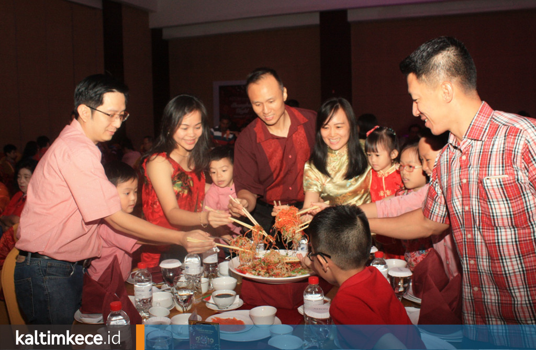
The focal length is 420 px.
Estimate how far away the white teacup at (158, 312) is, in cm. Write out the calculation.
Edges: (149, 311), (169, 311)
Actual span ≈ 8.3 cm
Span in pixels = 169 - 149 = 20 px
Depth = focal length × actual span / span in pixels = 420 × 8.3 / 20 = 174.3 cm
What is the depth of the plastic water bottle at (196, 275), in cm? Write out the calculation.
Edges: (191, 253), (195, 302)
Actual span ≈ 23.2 cm
Span in pixels = √((195 - 191)² + (302 - 253)²) = 49 px
Depth = focal length × actual span / span in pixels = 420 × 23.2 / 49 = 198.9 cm
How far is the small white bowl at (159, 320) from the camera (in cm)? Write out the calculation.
Edges: (144, 320), (170, 320)
Actual span ≈ 9.9 cm
Span in pixels = 170 - 144 = 26 px
Depth = focal length × actual span / span in pixels = 420 × 9.9 / 26 = 159.9 cm
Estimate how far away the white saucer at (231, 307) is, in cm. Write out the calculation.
Edges: (207, 307), (243, 302)
Actual span ≈ 15.4 cm
Span in pixels = √((243 - 207)² + (307 - 302)²) = 36 px
Depth = focal length × actual span / span in pixels = 420 × 15.4 / 36 = 179.7 cm
